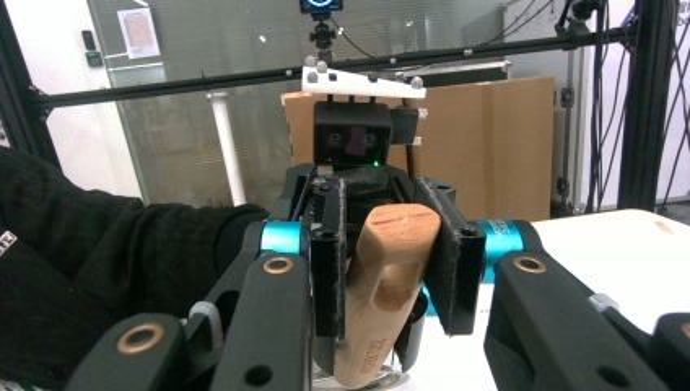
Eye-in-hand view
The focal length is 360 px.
The distance between the camera and pixel <505, 105> comes out to 1.8 metres.
The depth of pixel <563, 111> is 2.0 metres.
The vector from pixel <505, 105> to pixel <505, 181> has a length of 0.4 metres.
The segment joining pixel <244, 105> and pixel <565, 44> has a length of 1.9 metres.
The nearer to the camera, of pixel <244, 105> and pixel <505, 181>, is pixel <505, 181>.
